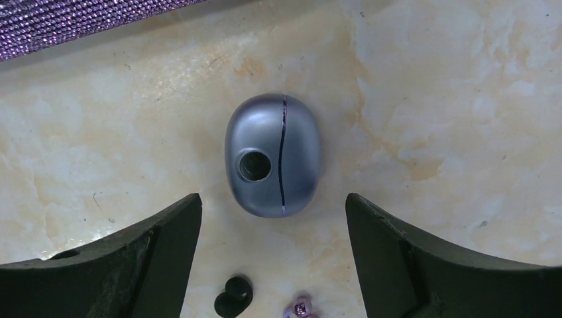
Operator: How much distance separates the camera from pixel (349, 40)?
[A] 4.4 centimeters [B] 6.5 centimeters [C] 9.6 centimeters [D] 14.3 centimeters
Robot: [D]
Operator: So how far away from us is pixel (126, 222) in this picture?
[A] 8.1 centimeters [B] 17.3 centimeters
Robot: [B]
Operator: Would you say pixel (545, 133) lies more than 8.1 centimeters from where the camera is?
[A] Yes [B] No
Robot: [A]
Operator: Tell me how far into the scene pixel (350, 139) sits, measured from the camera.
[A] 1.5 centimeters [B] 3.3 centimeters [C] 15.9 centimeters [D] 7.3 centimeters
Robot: [C]
